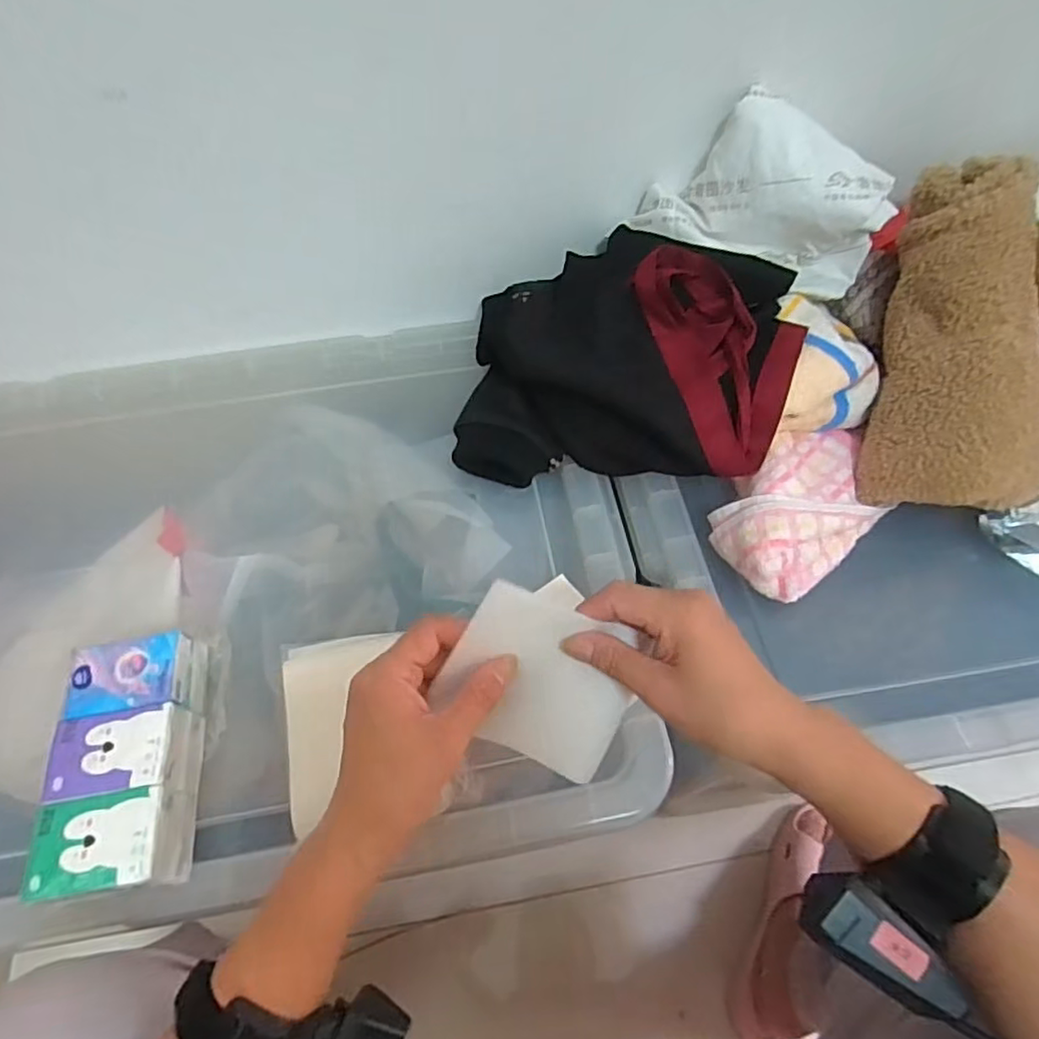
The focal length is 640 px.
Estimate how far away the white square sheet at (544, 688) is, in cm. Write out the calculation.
Edge pixels: (467, 624), (623, 718)
Actual size ~ 10.5 cm
Size in the image = sqrt((623 - 467)**2 + (718 - 624)**2) = 182 px
Distance = focal length * actual size / size in the image = 640 * 10.5 / 182 = 36.9 cm
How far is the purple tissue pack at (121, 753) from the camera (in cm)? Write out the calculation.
Edge pixels: (46, 765), (202, 742)
Actual size ~ 10.5 cm
Size in the image = sqrt((202 - 46)**2 + (765 - 742)**2) = 158 px
Distance = focal length * actual size / size in the image = 640 * 10.5 / 158 = 42.5 cm
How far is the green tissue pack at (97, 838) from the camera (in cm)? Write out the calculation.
Edge pixels: (27, 853), (194, 831)
Actual size ~ 10.4 cm
Size in the image = sqrt((194 - 27)**2 + (853 - 831)**2) = 168 px
Distance = focal length * actual size / size in the image = 640 * 10.4 / 168 = 39.6 cm
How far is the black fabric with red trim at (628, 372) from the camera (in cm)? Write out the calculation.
Edge pixels: (474, 352), (801, 352)
Actual size ~ 27.8 cm
Size in the image = 801 - 474 = 327 px
Distance = focal length * actual size / size in the image = 640 * 27.8 / 327 = 54.4 cm
